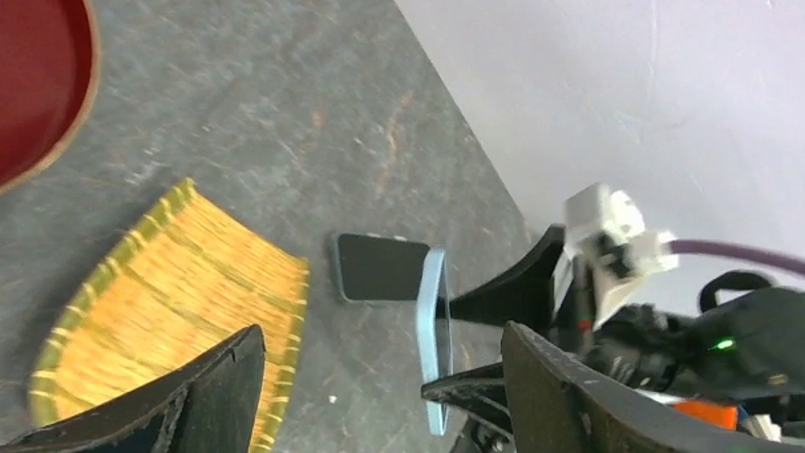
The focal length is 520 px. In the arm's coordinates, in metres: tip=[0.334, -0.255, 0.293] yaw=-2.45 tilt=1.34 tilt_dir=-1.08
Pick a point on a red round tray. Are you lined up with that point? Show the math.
Red round tray: at (24, 15)
Spot straight below the gripper: (108, 415)
Error right in the picture ≈ -0.110 m
Error up in the picture ≈ 0.268 m
Picture right, in the arm's axes = (cos(yaw), sin(yaw)) = (cos(-2.45), sin(-2.45)) = (-0.770, -0.638)
Picture up, in the arm's axes = (-sin(yaw), cos(yaw)) = (0.638, -0.770)
Move = error right × picture right + error up × picture up = -0.110 × (-0.770, -0.638) + 0.268 × (0.638, -0.770) = (0.256, -0.136) m
Goal = tip + move = (0.334, -0.255) + (0.256, -0.136) = (0.590, -0.391) m
Distance to move = √(0.256² + (-0.136)²) = 0.290 m
Lined up (within 0.02 m)? 0.290 ≥ 0.02, so no
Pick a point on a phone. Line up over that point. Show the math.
Phone: at (375, 270)
Spot straight below the gripper: (108, 415)
Error right in the picture ≈ 0.229 m
Error up in the picture ≈ 0.164 m
Picture right, in the arm's axes = (cos(yaw), sin(yaw)) = (cos(-2.45), sin(-2.45)) = (-0.770, -0.638)
Picture up, in the arm's axes = (-sin(yaw), cos(yaw)) = (0.638, -0.770)
Move = error right × picture right + error up × picture up = 0.229 × (-0.770, -0.638) + 0.164 × (0.638, -0.770) = (-0.072, -0.272) m
Goal = tip + move = (0.334, -0.255) + (-0.072, -0.272) = (0.262, -0.527) m
Distance to move = √((-0.072)² + (-0.272)²) = 0.281 m
Lined up already (within 0.02 m)? 0.281 ≥ 0.02, so no
